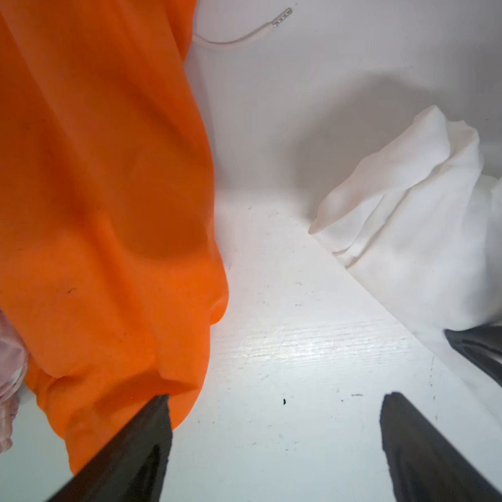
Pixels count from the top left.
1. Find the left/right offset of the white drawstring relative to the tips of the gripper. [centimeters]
left by 1.4 cm
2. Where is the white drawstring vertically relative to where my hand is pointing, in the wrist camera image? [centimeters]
up by 12.6 cm
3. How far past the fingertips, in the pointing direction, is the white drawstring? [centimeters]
18.5 cm
